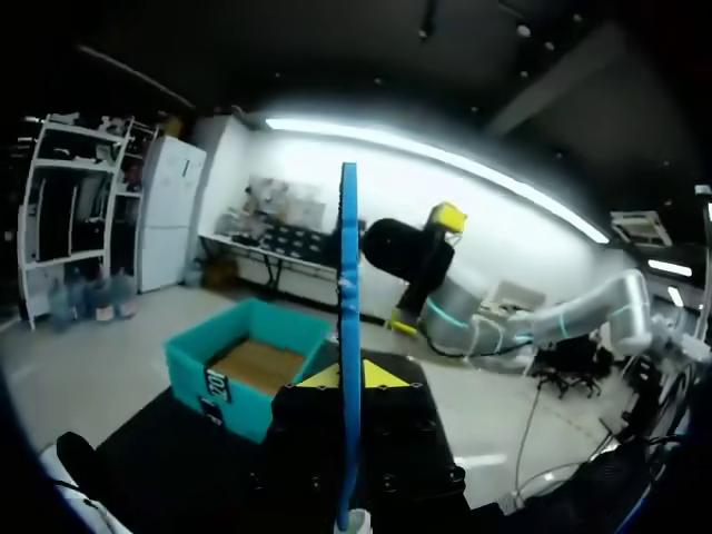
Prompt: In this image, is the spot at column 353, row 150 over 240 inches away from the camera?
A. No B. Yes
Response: A. No

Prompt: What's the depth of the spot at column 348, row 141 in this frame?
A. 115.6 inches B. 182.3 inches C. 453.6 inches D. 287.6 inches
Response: A. 115.6 inches

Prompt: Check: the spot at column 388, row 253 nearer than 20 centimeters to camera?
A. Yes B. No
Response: B. No

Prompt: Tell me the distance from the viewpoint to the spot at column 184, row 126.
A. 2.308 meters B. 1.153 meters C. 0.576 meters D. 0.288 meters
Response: A. 2.308 meters

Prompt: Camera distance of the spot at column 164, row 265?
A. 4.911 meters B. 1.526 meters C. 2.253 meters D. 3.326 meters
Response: C. 2.253 meters

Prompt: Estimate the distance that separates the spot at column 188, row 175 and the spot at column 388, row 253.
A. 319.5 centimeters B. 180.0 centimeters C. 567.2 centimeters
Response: A. 319.5 centimeters

